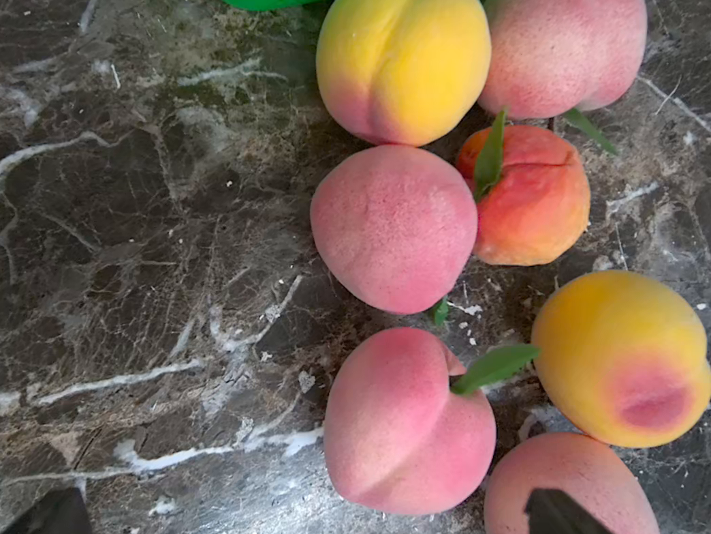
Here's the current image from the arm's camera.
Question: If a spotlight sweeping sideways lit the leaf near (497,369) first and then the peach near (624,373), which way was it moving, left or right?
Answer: Right.

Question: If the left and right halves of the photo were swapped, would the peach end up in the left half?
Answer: Yes.

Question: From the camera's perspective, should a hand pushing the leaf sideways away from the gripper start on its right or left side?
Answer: Left.

